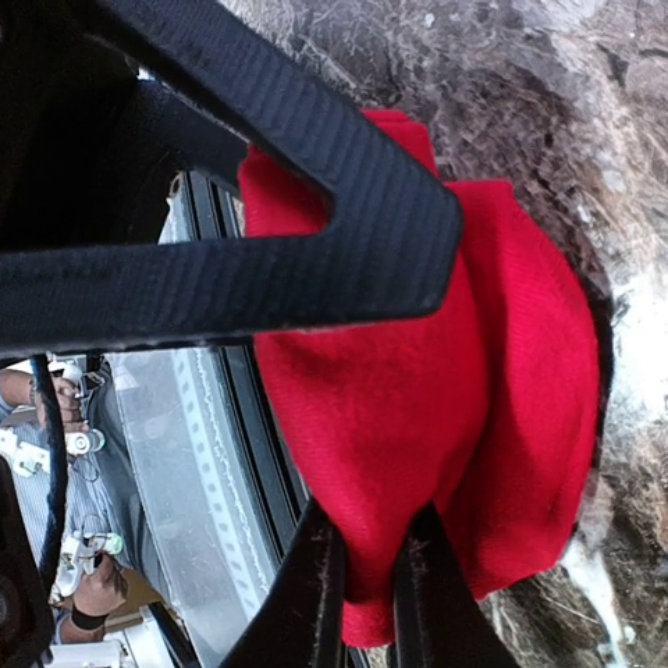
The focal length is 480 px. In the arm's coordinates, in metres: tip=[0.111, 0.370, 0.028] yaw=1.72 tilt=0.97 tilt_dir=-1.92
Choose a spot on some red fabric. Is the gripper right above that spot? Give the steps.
Red fabric: pixel (461, 407)
Going straight down, the gripper lands at: (450, 472)
Gap right in the image ~ 0.013 m
Gap up in the image ~ 0.021 m
Image right, in the arm's axes = (cos(yaw), sin(yaw)) = (cos(1.72), sin(1.72)) = (-0.149, 0.989)
Image up, in the arm's axes = (-sin(yaw), cos(yaw)) = (-0.989, -0.149)
Move = gap right * image right + gap up * image up = 0.013 * (-0.149, 0.989) + 0.021 * (-0.989, -0.149) = (-0.023, 0.010) m
Target = tip + move = (0.111, 0.370) + (-0.023, 0.010) = (0.088, 0.380) m
Length of the move = sqrt((-0.023)**2 + 0.010**2) = 0.025 m
Lined up (within 0.02 m)? 0.025 >= 0.02, so no
